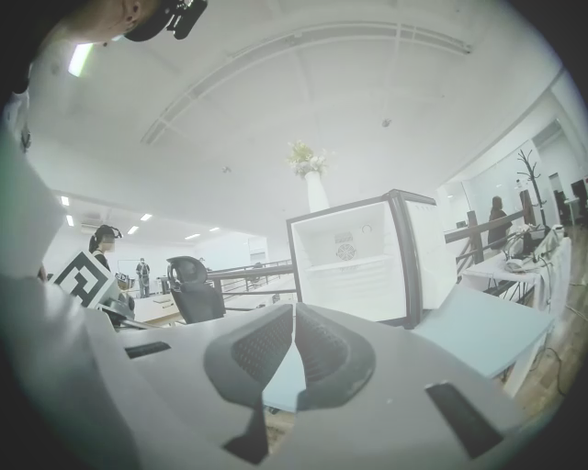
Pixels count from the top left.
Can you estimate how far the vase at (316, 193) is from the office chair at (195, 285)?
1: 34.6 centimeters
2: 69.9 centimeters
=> 2
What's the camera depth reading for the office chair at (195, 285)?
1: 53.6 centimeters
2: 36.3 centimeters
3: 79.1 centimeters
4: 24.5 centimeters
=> 1
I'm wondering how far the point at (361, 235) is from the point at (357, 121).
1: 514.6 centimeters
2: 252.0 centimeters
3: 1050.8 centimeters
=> 2
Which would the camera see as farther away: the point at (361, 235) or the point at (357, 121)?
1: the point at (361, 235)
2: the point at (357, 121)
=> 2
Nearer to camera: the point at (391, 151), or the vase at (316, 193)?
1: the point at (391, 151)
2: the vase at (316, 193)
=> 2
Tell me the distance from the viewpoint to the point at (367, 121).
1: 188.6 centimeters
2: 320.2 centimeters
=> 1
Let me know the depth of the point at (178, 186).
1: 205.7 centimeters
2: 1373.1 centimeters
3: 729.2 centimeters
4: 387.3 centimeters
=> 1
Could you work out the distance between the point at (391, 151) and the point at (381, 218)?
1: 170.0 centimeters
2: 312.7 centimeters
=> 2
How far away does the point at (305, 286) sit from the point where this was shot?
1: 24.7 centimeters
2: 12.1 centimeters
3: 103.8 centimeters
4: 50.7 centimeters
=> 4
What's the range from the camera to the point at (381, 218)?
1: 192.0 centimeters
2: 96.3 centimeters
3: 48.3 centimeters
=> 3
